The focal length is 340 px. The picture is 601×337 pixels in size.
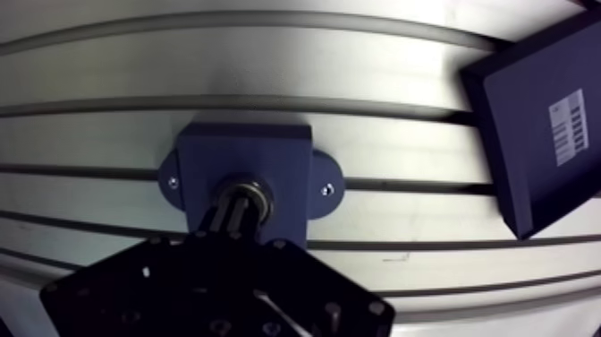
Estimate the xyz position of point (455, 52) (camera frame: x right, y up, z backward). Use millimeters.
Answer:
(95, 75, -180)

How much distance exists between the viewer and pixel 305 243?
210 millimetres

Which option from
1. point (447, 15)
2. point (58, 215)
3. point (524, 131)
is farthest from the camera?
point (58, 215)

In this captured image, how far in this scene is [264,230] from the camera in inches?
8.04

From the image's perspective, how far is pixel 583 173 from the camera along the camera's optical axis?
20.4 centimetres

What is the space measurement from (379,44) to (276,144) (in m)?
0.082

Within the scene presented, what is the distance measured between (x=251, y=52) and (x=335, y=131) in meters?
0.068

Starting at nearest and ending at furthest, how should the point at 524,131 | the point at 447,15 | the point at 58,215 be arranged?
1. the point at 447,15
2. the point at 524,131
3. the point at 58,215

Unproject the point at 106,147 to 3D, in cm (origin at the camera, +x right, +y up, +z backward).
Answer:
(-13.1, 2.1, -21.0)

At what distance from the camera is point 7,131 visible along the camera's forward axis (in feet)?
0.666

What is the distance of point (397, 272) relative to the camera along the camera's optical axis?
25.3cm

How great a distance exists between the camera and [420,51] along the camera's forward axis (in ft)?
0.594

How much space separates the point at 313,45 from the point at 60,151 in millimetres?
196

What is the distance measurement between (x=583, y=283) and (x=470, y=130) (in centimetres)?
26.5

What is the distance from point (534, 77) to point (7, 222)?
45.6cm

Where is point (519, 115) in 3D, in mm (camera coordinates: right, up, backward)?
(146, 41, -188)

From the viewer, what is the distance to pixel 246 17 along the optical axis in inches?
7.11

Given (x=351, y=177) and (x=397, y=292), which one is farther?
(x=397, y=292)

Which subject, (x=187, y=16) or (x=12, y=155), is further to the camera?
(x=12, y=155)

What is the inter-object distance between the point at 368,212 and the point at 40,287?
0.327 m

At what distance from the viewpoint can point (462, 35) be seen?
0.598ft

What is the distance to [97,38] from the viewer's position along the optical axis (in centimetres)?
17.7

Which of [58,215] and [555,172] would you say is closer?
[555,172]
